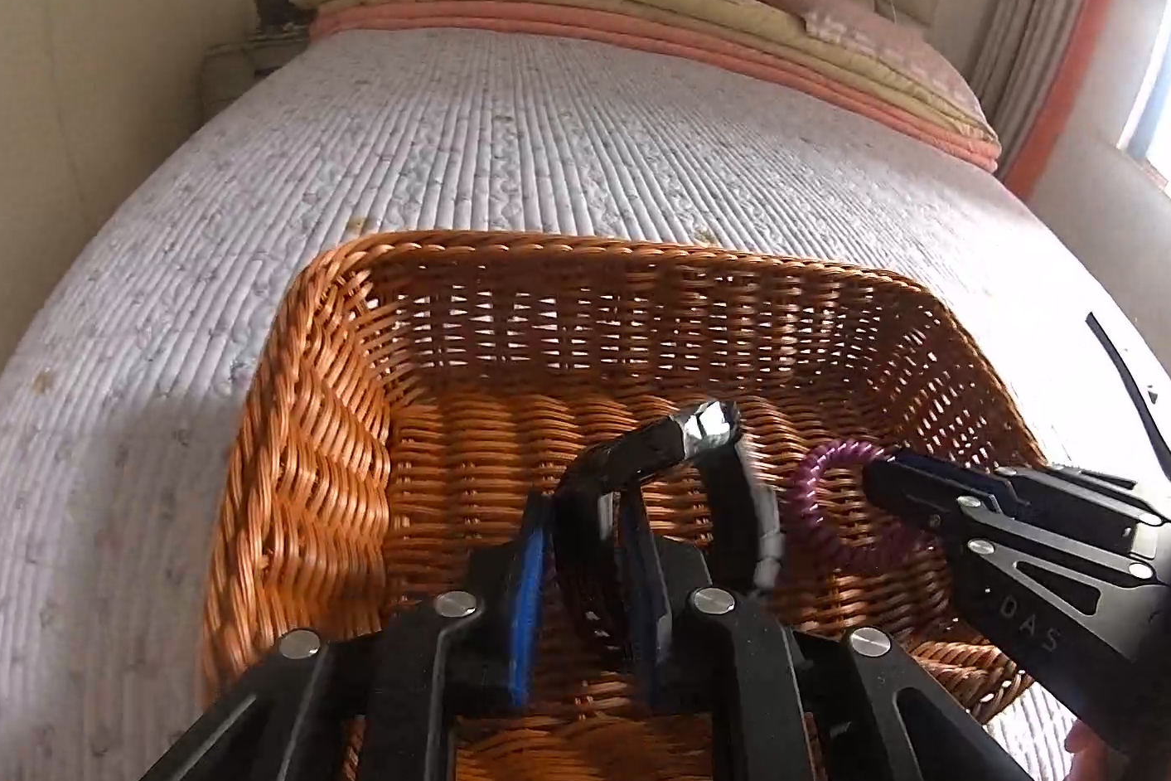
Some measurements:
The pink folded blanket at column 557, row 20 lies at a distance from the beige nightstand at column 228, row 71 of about 101 centimeters.
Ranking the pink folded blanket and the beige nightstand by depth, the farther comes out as the beige nightstand.
